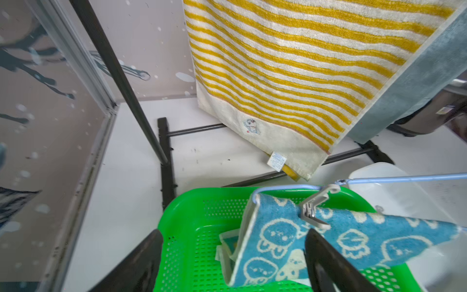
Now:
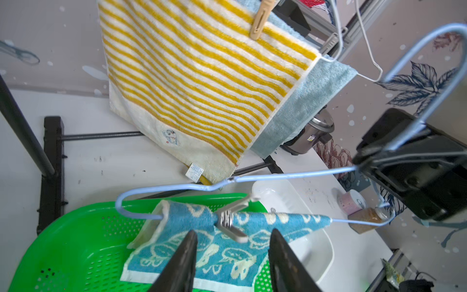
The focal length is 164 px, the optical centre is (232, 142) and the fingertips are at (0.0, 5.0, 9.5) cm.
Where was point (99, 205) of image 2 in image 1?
[200, 190]
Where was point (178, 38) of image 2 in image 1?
[258, 16]
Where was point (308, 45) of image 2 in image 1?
out of view
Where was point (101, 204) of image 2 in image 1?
[202, 189]
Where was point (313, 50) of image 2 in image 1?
out of view
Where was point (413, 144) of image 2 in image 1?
out of view
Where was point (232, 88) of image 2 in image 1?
[325, 59]
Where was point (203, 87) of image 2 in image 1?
[287, 66]
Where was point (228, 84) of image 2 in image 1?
[319, 55]
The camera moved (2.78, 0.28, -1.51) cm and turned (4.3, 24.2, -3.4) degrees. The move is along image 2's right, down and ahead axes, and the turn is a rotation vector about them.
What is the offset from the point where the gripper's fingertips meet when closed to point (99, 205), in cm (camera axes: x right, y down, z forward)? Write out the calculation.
In image 1: (200, 190)
Lens distortion: small, but non-square pixels can throw off triangulation
Estimated depth ≈ 24.9 cm
Right of the camera ≈ -20.3 cm
Down from the camera ≈ 9.0 cm
Offset = (right, down, depth) − fingertips = (-20.3, 9.0, 24.9) − (0.0, 5.0, 9.5) = (-20.3, 4.0, 15.4) cm
Between the fingers? no
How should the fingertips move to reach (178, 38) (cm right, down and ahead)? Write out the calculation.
In image 1: (258, 16)
Lens distortion: small, but non-square pixels can throw off triangulation
Estimated depth ≈ 24.4 cm
Right of the camera ≈ -8.0 cm
Down from the camera ≈ -14.5 cm
Offset = (right, down, depth) − fingertips = (-8.0, -14.5, 24.4) − (0.0, 5.0, 9.5) = (-8.0, -19.5, 14.9) cm
Between the fingers? no
